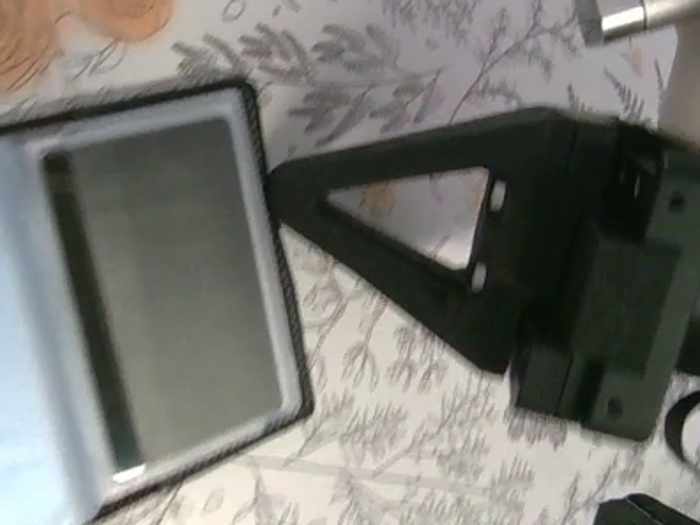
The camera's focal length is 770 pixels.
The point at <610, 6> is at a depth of 18.6 cm.
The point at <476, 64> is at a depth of 29.2 cm.
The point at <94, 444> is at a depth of 18.3 cm.
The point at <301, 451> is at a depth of 24.3 cm.
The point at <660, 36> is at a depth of 38.2 cm.
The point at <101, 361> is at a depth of 18.5 cm.
